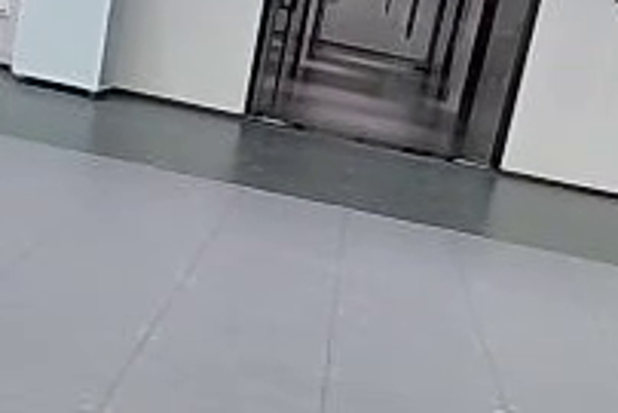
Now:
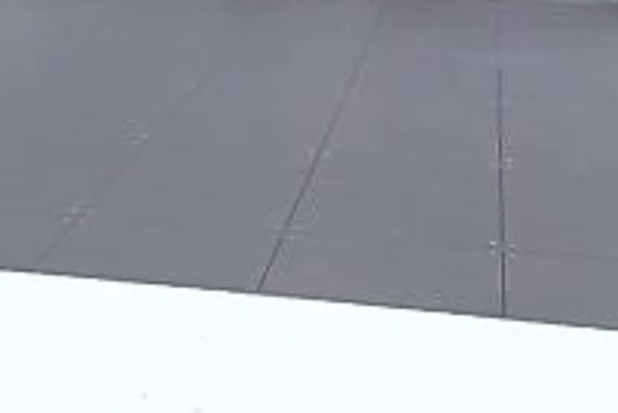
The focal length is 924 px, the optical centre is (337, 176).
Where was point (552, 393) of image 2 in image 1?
out of view
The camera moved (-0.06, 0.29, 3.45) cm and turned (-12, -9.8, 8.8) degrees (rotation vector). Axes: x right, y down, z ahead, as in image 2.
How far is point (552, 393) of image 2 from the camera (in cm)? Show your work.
In image 1: out of view, so can't triangulate
Depth ~ 40.8 cm
